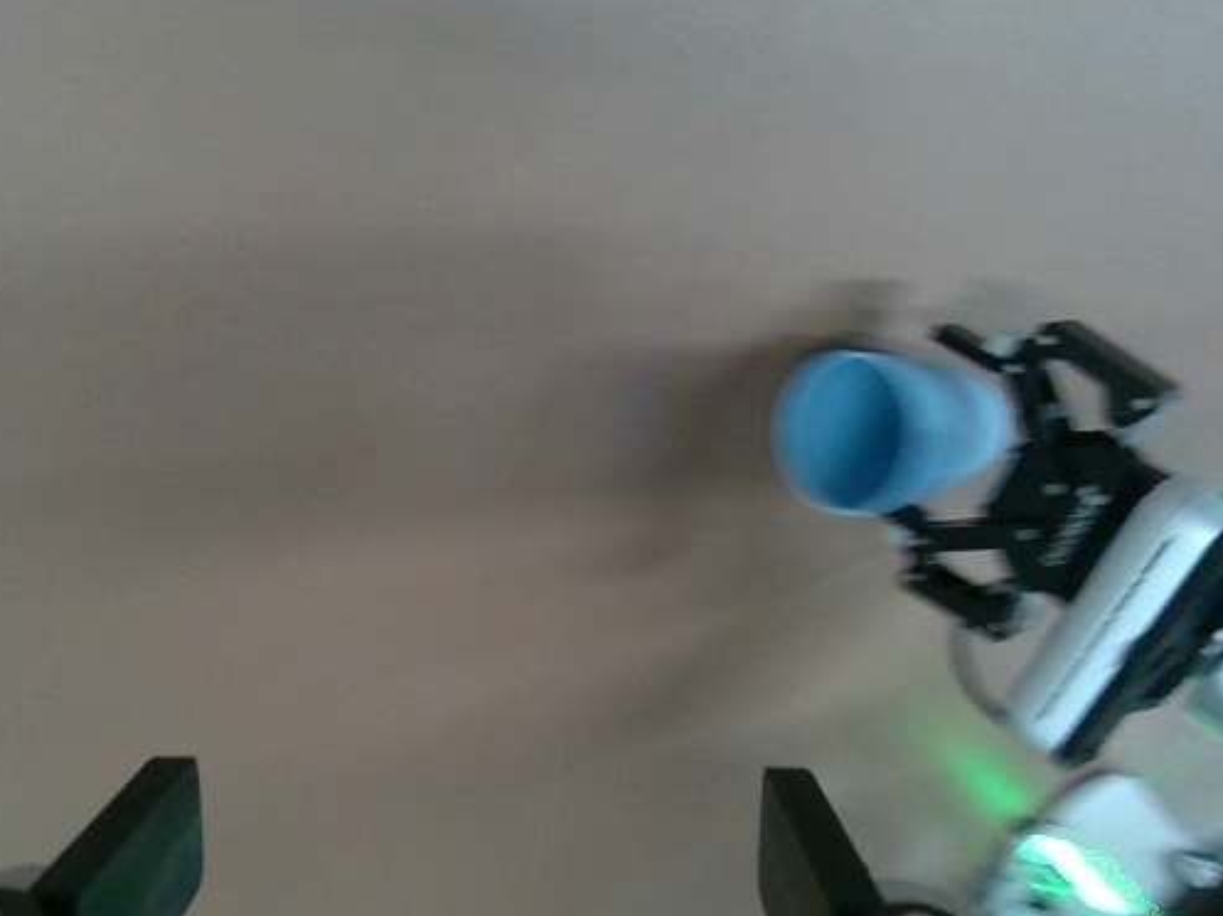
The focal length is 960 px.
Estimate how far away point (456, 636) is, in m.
0.464
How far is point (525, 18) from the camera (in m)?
0.333
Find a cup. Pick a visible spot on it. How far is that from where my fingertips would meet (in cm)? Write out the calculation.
Where the fingertips would meet: at (481, 819), depth: about 16.4 cm
Cup: at (874, 429), depth: about 45.4 cm
Forward = object depth - fingertip depth = 45.4 - 16.4 = 29.0 cm
Right of the fingertips: about 16.9 cm
Down from the fingertips: about -7.6 cm
Distance = sqrt(forward^2 + right^2 + down^2) = sqrt(29.0^2 + 16.9^2 + (-7.6)^2) = 34.4 cm
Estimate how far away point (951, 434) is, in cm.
43.3
